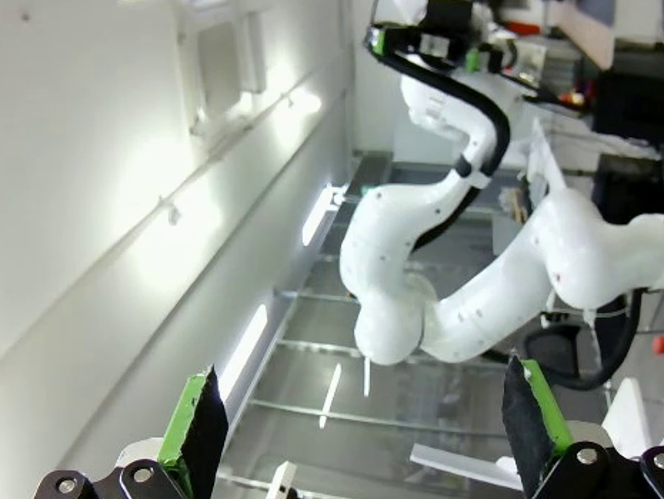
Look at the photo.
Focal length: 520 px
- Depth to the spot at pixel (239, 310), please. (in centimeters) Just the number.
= 327.4
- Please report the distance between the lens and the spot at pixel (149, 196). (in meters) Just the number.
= 2.220
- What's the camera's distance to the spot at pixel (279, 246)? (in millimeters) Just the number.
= 3897
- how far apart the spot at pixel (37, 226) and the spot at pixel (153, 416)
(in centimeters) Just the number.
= 122.5
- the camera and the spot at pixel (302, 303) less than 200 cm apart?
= nope
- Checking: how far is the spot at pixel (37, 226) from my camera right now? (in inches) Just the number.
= 61.8
